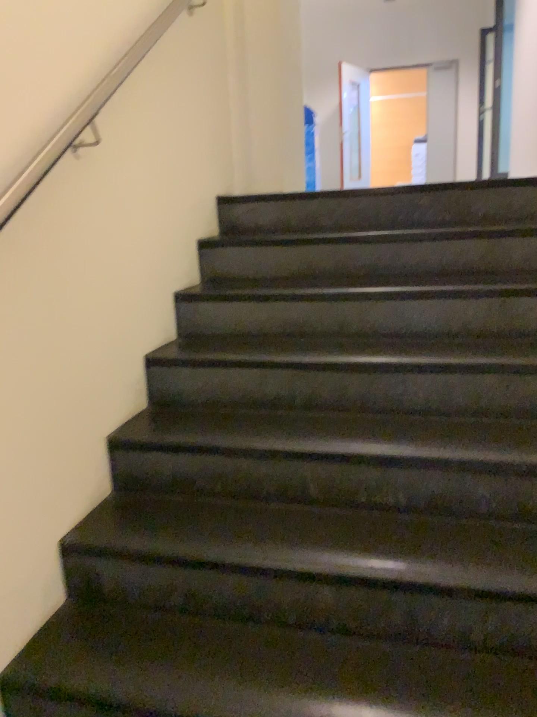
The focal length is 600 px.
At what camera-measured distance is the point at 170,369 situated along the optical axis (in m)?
1.89

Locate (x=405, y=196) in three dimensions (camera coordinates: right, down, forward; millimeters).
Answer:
(548, -612, 2371)

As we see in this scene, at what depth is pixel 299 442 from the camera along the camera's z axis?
162cm

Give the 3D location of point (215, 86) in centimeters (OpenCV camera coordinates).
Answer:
(-22, -114, 259)

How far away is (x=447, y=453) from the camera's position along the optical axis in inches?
58.6

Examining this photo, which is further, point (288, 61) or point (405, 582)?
point (288, 61)

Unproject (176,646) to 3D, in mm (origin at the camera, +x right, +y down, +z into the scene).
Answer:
(-203, 661, 1334)

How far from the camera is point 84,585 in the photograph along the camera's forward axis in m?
1.47

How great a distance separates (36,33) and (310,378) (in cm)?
112

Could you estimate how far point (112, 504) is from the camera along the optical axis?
1.66 m

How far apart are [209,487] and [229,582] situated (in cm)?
31

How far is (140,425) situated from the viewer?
1797 millimetres

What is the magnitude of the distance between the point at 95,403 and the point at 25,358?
1.14ft

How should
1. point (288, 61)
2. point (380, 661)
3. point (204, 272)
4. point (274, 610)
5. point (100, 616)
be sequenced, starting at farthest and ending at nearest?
point (288, 61), point (204, 272), point (100, 616), point (274, 610), point (380, 661)

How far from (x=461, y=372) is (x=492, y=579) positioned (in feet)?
1.95

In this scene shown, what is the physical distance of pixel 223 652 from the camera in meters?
1.31

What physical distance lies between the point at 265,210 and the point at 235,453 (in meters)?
1.25

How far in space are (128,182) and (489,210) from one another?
1.32 metres

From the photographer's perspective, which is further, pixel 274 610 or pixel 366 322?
pixel 366 322

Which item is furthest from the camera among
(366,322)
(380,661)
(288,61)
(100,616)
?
(288,61)

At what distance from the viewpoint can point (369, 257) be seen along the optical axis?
2160mm

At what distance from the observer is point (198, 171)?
2.42 m

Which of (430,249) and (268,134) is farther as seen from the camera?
(268,134)
